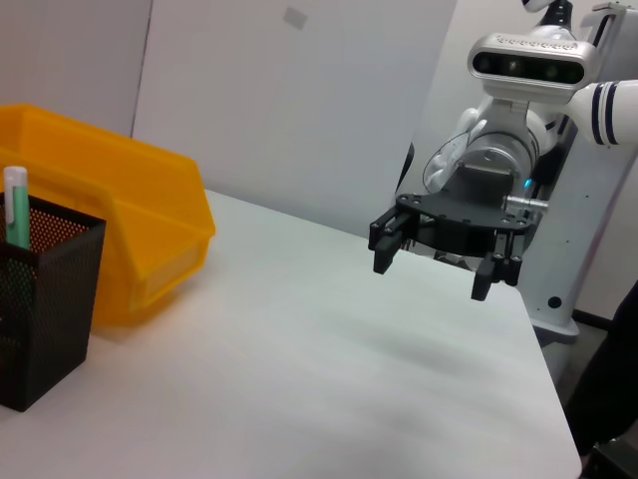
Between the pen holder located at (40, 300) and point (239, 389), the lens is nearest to the pen holder located at (40, 300).
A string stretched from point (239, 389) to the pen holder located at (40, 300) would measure 16 cm.
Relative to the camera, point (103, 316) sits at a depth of 48 cm.
